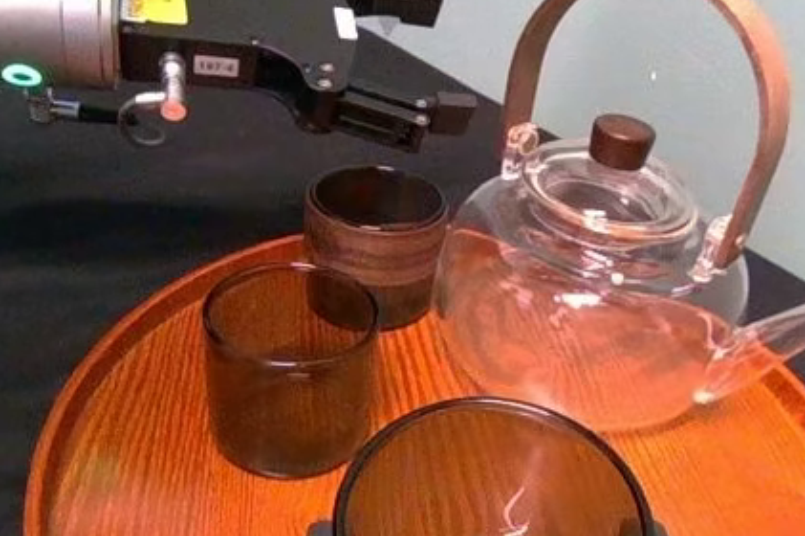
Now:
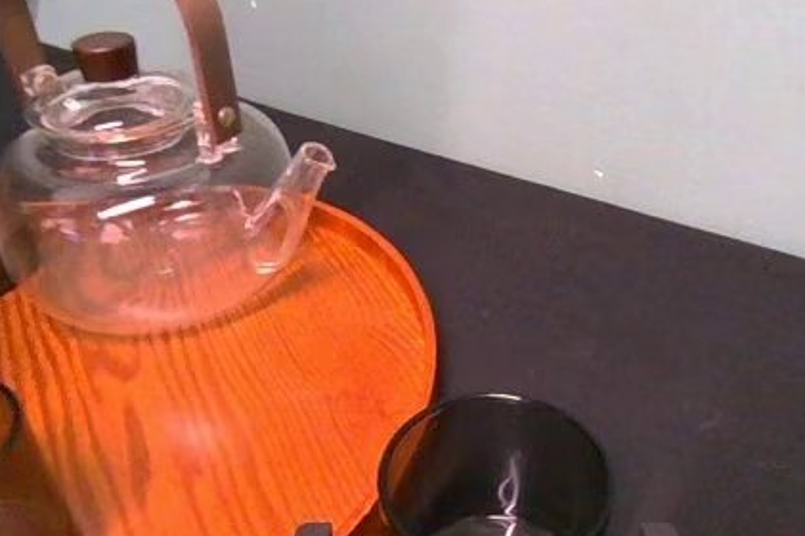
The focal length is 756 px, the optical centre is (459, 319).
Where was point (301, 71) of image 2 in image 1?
[683, 156]
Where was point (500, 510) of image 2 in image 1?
out of view
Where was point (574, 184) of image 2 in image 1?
out of view
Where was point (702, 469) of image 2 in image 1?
out of view
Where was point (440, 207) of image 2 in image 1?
out of view
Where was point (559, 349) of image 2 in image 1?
out of view
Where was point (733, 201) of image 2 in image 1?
out of view
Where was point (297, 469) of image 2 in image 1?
out of view
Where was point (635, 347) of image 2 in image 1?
out of view
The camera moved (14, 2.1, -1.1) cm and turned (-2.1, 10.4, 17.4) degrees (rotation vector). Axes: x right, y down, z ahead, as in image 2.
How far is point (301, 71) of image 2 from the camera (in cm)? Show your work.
In image 1: (683, 156)
Lens distortion: small
With the camera's turn undone = (683, 156) rotated by (2.1, -10.4, -17.4) degrees = (482, 94)
Disparity in x = 482 - 301 = 181 px
Pixels from centre = 482 - 459 = 23 px
Depth = (focal length * move right - pixels from centre * move ahead) / disparity = (756 * 14 - 23 * (-1.1)) / 181 = (10584 - (-25.3)) / 181 = 10609.3 / 181 = 58.6 cm
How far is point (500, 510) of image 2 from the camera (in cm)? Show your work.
In image 1: out of view, so can't triangulate
Estimated depth ≈ 26.7 cm
